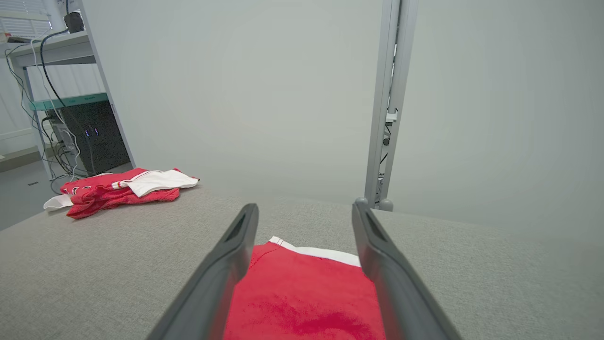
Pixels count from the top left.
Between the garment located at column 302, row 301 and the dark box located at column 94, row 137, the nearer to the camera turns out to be the garment.
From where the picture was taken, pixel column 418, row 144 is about five hundred ninety-six millimetres away.
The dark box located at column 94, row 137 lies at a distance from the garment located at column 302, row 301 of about one thousand nine hundred sixty-seven millimetres.
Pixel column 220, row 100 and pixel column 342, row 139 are four hundred millimetres apart.
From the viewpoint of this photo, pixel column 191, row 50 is six hundred eighty-six millimetres away.
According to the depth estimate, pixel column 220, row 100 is seven hundred twenty-six millimetres from the camera.
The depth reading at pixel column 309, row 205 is four hundred twenty-six millimetres.
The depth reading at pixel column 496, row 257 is two hundred ninety-four millimetres.
